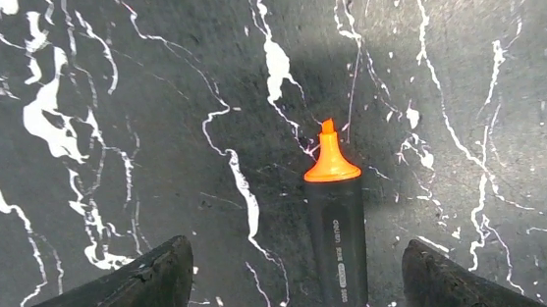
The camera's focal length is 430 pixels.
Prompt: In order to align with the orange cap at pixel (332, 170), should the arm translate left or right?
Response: right

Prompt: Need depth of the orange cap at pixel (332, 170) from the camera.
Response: ~19.8 cm

